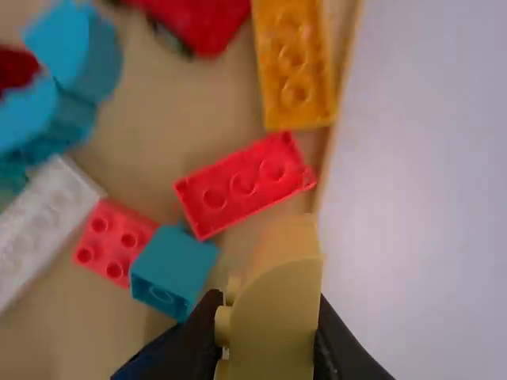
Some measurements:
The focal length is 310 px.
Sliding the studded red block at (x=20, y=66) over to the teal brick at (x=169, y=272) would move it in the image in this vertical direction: down.
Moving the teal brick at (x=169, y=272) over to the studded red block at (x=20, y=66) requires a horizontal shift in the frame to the left.
